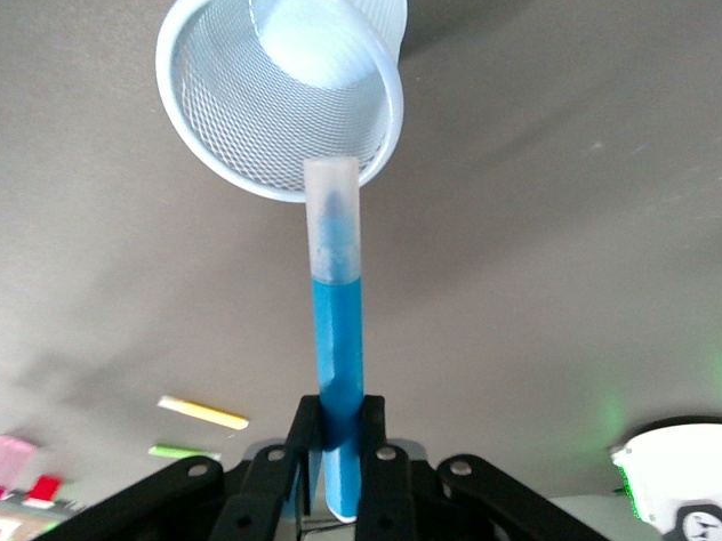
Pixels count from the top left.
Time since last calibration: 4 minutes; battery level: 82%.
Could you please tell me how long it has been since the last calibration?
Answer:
4 minutes
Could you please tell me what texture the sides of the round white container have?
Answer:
They have a fine mesh texture with many small openings.
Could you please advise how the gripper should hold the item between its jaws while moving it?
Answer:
Keep a steady, moderate grip on its body so that it doesn't slip or twist.
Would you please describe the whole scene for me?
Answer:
A dark gripper holds a blue marker with a translucent cap, near a round white mesh container on a plain greyish surface. Yellow and green marker-like items lie further off, with some pink and red objects at the lower left. A white device with a green glow is at the lower right.
Pixel (x=182, y=400) and the marker located at (x=337, y=326): distance?
Answer:
About 23.6 inches
